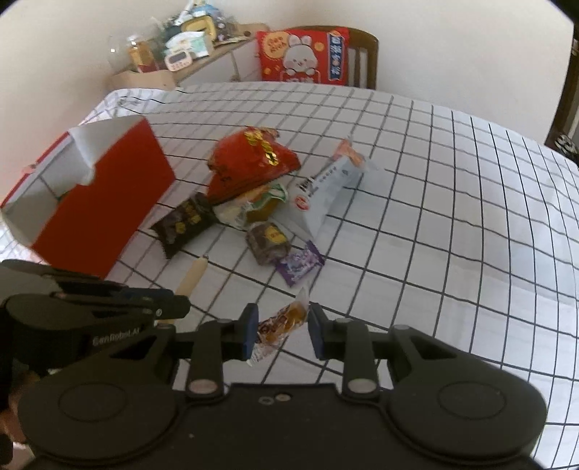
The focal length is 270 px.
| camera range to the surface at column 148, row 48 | 574 millimeters. |
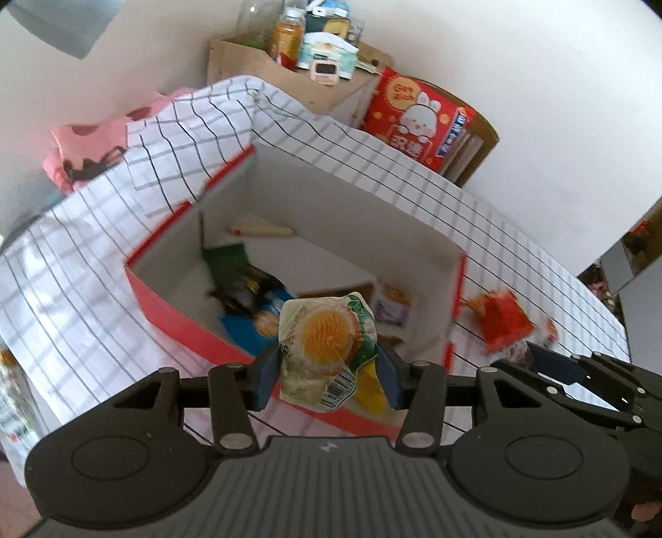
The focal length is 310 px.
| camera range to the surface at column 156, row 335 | 282 millimeters. |
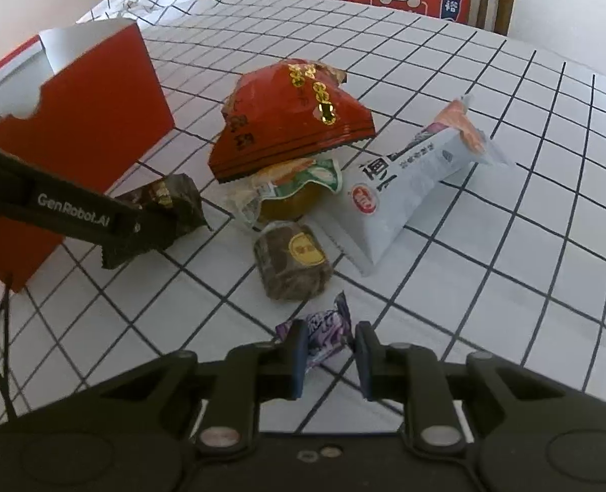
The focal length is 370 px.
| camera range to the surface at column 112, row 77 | 238 millimeters. |
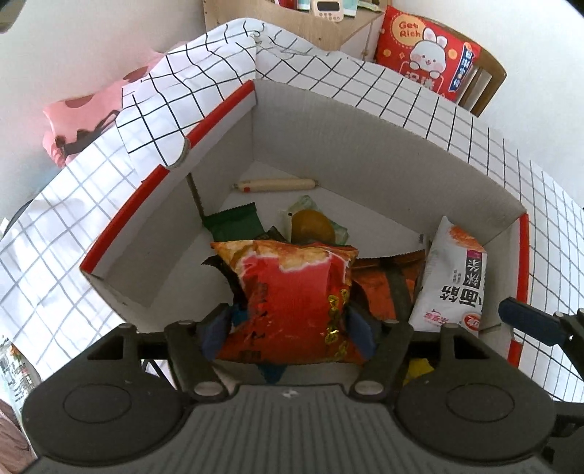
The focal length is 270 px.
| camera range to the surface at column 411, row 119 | 362 millimeters. |
